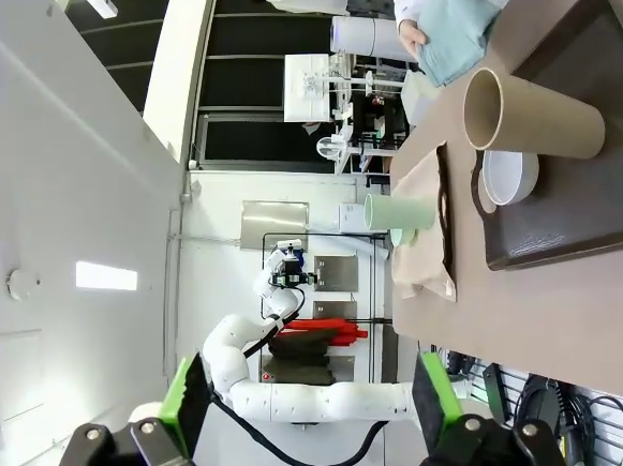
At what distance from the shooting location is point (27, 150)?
169.4 centimetres

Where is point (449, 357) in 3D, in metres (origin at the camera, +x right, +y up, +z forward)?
(0.389, -0.345, 1.005)

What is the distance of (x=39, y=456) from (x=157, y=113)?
13.152 ft

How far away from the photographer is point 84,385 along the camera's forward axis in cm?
225.5

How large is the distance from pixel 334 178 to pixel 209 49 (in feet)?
8.74

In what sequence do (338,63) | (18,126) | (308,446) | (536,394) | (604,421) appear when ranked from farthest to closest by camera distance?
(308,446) > (338,63) > (18,126) > (536,394) > (604,421)

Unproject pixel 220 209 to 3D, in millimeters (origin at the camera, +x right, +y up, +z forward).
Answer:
(-1122, 296, 4705)

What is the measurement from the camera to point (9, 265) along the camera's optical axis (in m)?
1.57

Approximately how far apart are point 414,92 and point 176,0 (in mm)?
4164

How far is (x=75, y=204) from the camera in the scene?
227.3 cm

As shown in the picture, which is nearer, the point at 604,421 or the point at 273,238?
the point at 604,421

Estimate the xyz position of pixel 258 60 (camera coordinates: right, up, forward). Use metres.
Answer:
(-0.727, 2.435, 5.085)

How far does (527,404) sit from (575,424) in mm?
166

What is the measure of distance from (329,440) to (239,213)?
115.66 inches

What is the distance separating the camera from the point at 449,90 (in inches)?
31.65

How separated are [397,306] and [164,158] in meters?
3.58

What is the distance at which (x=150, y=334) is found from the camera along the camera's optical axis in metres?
3.68

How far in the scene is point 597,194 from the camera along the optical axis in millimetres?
366

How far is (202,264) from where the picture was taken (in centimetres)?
457.0

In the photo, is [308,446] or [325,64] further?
[308,446]

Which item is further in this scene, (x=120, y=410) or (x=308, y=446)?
(x=308, y=446)

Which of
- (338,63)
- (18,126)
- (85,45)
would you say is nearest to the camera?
(18,126)

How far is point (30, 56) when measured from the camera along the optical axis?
1.56 metres
